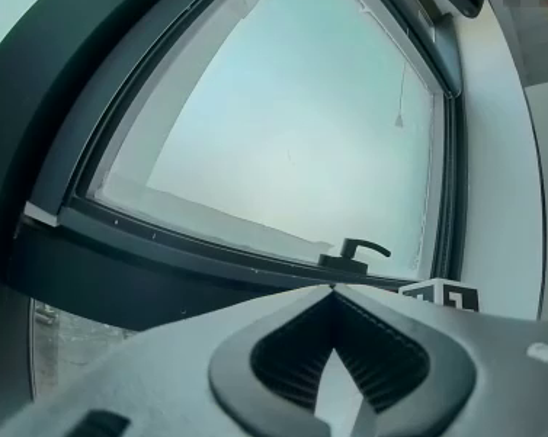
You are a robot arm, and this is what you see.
Q: Give me the range from the camera to point (351, 174). Report lengths in cm. Number only.
A: 42.8
Q: How far do you reckon point (457, 105) is from point (133, 77)? Report lengths in cm. Number only.
A: 98.4
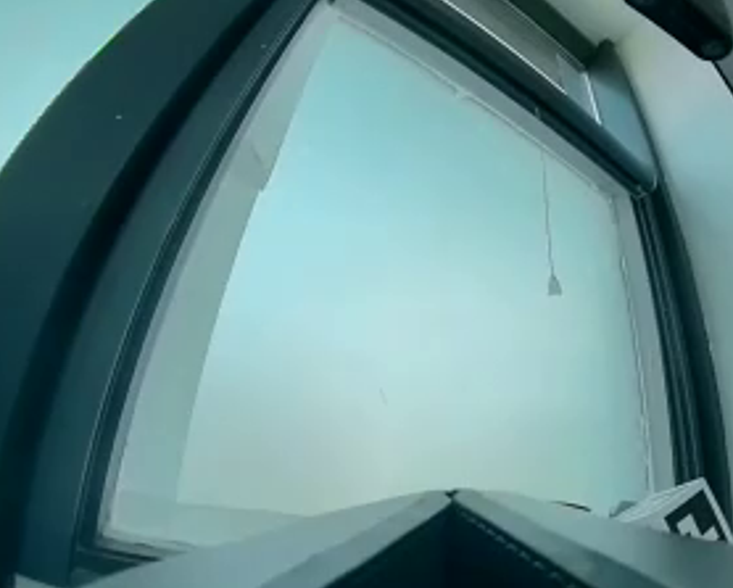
Q: Give me the range from the camera to point (370, 109). Report lengths in cm. Number only.
A: 55.8
Q: How far do you reckon point (214, 230) is from point (267, 352)? Report lengths in cm. Number only.
A: 13.1
